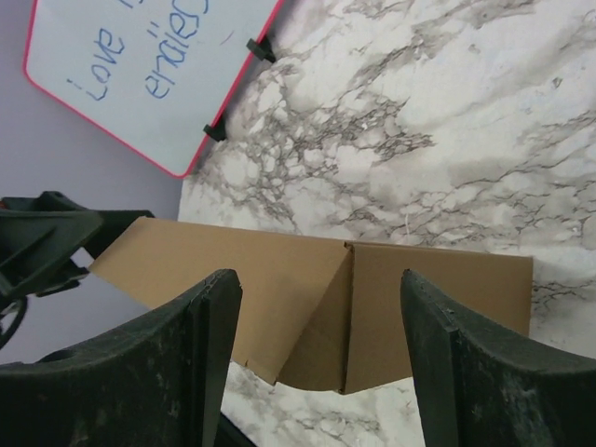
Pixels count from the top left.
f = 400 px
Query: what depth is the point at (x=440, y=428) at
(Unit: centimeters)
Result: approx. 9.0 cm
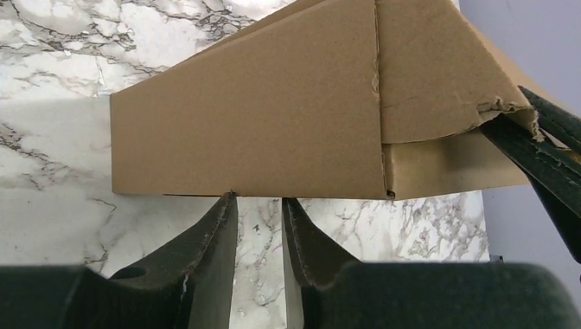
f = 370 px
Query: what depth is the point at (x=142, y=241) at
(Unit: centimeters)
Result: approx. 23.5 cm
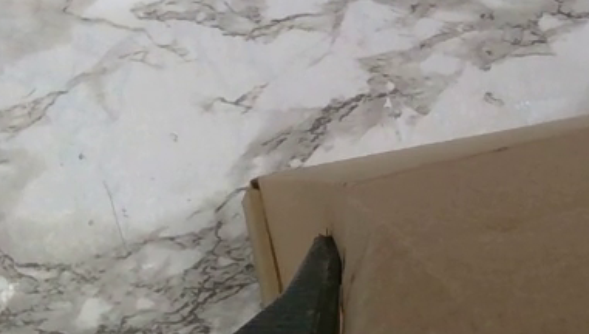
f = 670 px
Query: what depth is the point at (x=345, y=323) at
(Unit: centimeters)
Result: approx. 9.8 cm
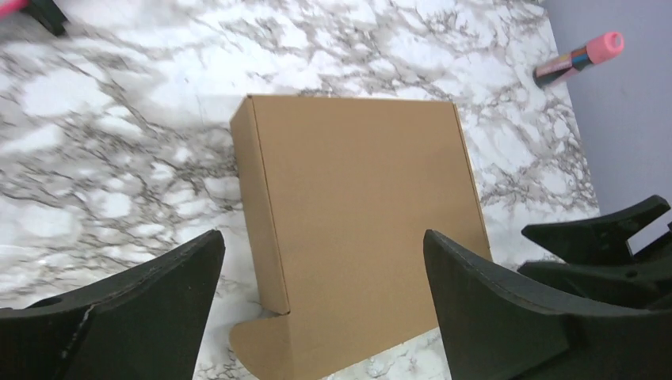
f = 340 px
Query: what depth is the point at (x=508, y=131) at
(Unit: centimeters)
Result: approx. 57.6 cm
